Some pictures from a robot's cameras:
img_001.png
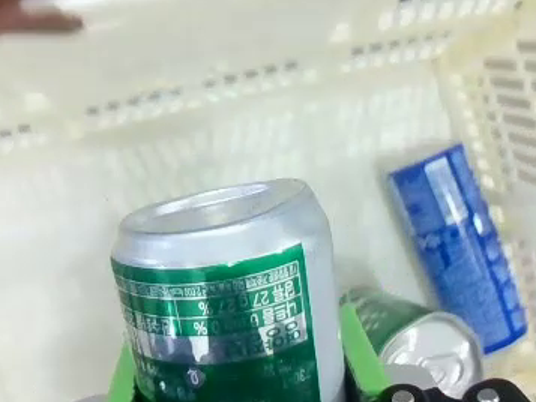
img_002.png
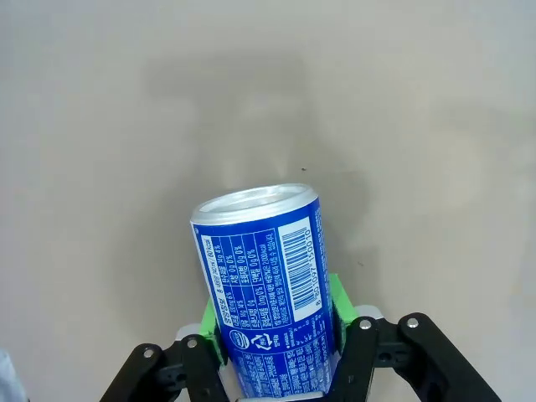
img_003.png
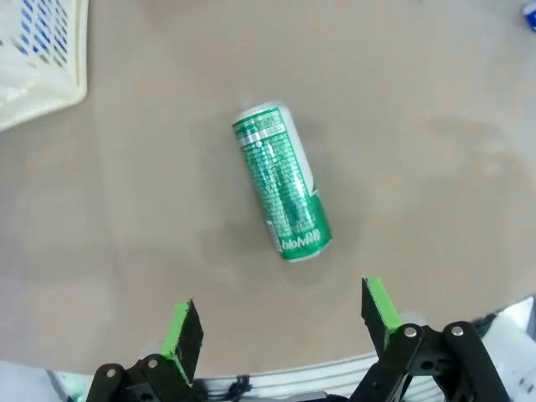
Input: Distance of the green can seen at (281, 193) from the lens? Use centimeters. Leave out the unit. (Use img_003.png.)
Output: 25
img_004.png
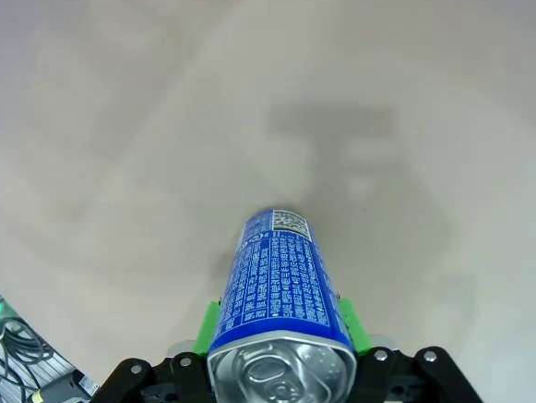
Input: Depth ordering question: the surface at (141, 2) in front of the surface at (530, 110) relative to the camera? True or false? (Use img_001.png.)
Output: true
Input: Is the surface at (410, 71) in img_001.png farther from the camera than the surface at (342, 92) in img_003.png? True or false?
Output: true
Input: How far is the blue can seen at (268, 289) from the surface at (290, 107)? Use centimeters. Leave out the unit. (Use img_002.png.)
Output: 9
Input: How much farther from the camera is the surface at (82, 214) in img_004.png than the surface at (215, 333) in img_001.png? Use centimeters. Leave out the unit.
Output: 12
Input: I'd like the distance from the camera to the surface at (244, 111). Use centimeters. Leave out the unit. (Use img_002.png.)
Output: 14
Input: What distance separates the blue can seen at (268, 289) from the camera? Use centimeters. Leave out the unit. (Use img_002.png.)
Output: 10
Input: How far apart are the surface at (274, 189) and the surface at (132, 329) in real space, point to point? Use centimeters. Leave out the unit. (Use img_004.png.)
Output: 16
